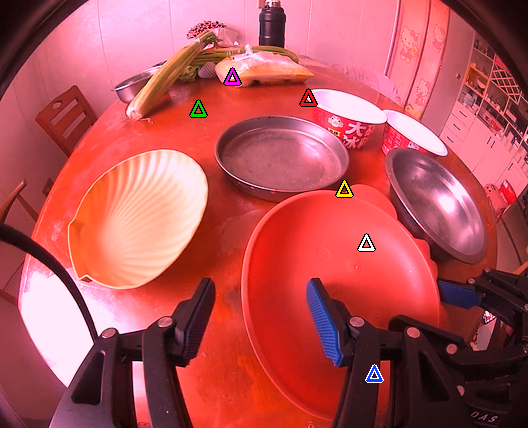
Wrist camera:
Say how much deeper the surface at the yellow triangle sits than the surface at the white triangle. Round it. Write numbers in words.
Five centimetres.
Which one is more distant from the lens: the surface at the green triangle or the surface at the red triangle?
The surface at the green triangle.
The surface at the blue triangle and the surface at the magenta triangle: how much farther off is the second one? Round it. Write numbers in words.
Twenty-eight centimetres.
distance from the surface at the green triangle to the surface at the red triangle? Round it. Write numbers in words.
Twenty centimetres.
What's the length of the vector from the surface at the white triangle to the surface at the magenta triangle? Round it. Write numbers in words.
Forty centimetres.
